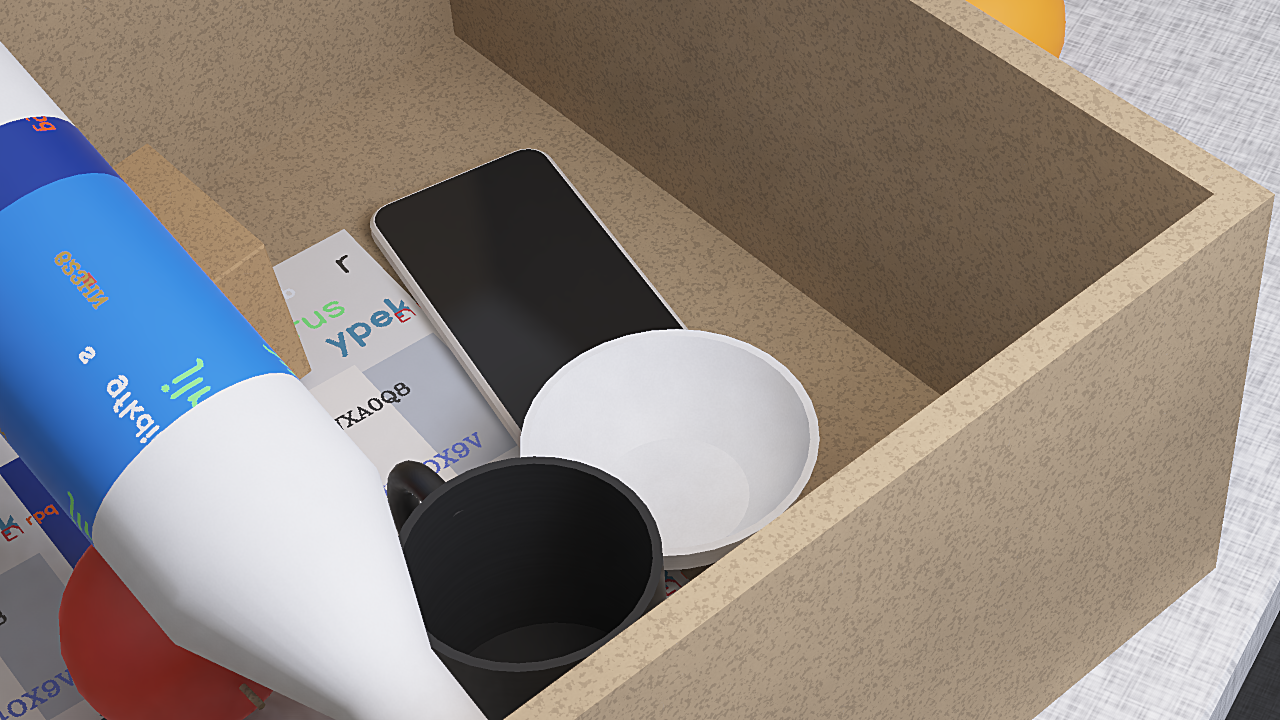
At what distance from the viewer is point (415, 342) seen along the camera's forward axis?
96.3 centimetres

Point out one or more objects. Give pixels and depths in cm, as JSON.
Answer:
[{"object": "mug", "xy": [524, 569], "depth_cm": 84.7}]

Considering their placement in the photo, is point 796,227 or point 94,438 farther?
point 796,227

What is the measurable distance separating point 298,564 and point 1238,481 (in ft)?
1.119

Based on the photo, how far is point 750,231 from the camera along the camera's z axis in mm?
974

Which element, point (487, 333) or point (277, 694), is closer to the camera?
point (277, 694)

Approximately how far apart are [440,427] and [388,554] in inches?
7.40

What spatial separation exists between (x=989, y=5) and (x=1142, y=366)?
0.256m

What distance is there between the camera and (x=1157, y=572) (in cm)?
84.4

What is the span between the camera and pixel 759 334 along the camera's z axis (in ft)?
3.135

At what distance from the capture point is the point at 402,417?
0.939m

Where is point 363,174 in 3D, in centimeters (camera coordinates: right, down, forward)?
(-10.6, -7.1, 102.5)

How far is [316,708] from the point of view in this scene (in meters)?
0.746

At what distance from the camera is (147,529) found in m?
0.738

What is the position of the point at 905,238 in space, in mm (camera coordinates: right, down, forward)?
(89, -41, 894)

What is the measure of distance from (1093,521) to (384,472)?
0.259 meters

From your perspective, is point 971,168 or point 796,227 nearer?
point 971,168

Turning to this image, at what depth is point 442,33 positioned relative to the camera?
107.3cm
